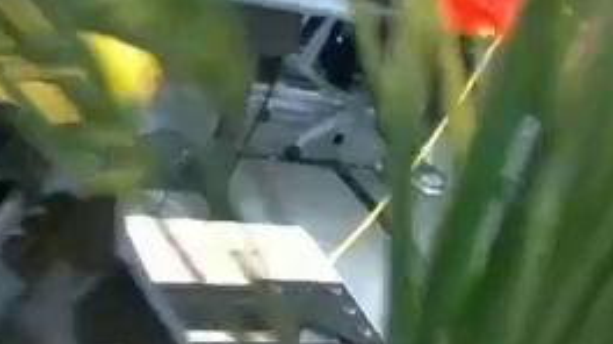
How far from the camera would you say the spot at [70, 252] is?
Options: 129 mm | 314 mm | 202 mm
202 mm
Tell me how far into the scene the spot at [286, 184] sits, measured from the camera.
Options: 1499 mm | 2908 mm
2908 mm
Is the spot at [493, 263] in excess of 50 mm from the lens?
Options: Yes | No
Yes
